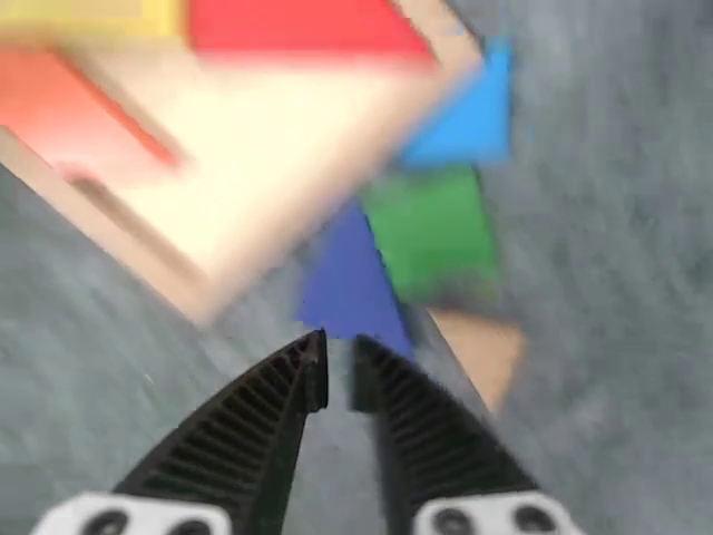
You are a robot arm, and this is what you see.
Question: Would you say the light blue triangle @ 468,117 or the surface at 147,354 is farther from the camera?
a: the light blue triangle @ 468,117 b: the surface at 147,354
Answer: b

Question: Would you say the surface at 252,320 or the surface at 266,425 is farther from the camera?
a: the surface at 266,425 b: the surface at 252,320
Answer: b

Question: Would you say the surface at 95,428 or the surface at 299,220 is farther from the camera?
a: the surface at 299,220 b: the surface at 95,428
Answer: b

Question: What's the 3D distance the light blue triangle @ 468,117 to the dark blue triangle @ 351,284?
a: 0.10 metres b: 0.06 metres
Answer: b

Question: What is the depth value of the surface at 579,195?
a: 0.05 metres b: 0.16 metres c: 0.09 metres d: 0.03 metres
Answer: b

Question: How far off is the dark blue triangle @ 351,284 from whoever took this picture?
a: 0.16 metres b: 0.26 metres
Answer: a

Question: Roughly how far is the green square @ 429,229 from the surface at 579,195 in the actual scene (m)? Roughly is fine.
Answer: 0.05 metres

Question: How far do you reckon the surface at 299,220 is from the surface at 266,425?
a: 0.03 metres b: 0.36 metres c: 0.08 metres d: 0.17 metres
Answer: c

